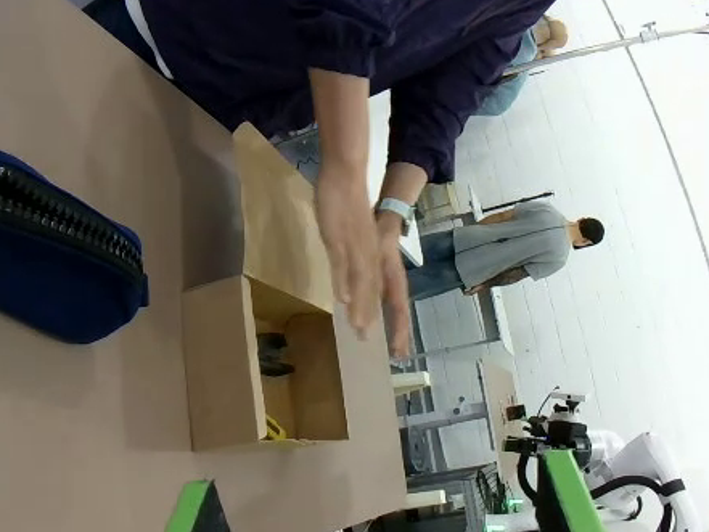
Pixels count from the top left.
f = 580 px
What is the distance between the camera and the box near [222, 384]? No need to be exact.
~24 inches.
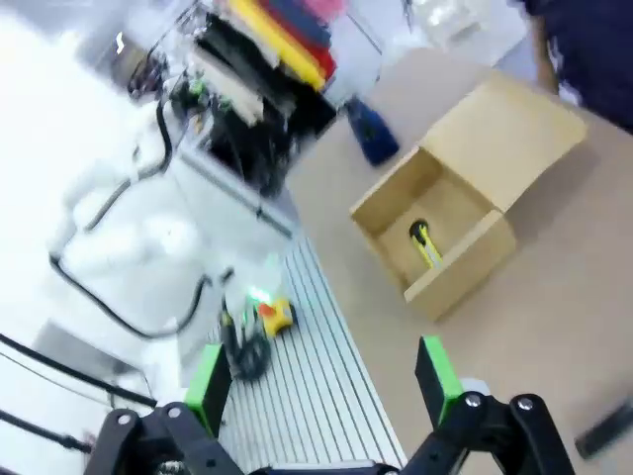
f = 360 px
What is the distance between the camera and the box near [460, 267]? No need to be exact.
~18 inches.
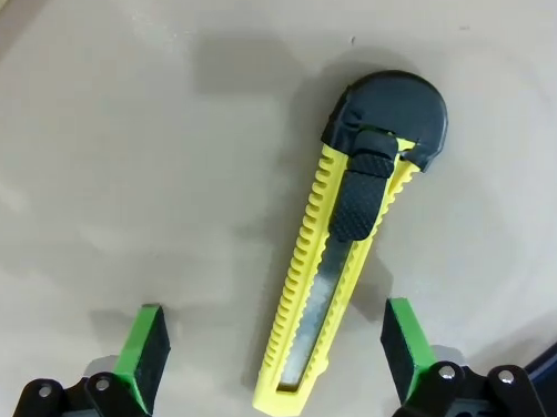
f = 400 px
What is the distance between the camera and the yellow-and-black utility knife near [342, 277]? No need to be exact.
~5 inches.
